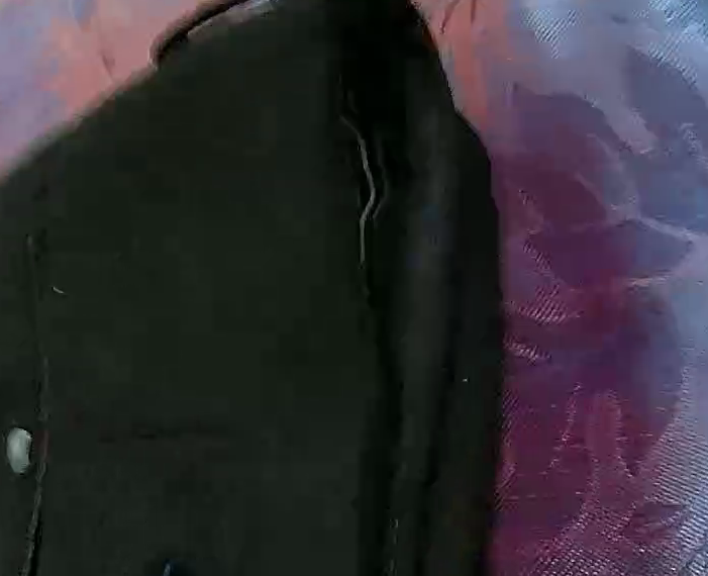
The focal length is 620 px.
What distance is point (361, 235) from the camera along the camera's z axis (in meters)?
0.106

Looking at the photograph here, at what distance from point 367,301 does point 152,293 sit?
5.1cm

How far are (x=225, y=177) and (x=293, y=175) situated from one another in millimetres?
17

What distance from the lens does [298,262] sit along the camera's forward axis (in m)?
0.109

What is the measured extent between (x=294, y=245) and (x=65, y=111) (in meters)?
0.206

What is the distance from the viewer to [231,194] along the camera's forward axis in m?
0.120

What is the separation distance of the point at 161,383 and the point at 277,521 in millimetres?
41

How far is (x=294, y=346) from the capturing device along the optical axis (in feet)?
0.347

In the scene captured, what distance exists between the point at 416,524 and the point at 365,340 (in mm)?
31

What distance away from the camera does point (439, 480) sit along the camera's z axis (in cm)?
9.5

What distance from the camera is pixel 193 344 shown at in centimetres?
11.8

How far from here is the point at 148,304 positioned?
128 millimetres

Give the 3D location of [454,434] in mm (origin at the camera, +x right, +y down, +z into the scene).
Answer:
(17, 23, 98)

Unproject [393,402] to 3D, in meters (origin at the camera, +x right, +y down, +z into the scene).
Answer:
(0.006, 0.018, 0.098)

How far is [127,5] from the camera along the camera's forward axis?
27.6cm

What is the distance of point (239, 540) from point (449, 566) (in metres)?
0.036

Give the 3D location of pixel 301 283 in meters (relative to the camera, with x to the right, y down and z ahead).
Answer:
(-0.009, -0.001, 0.108)

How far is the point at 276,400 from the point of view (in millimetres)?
105
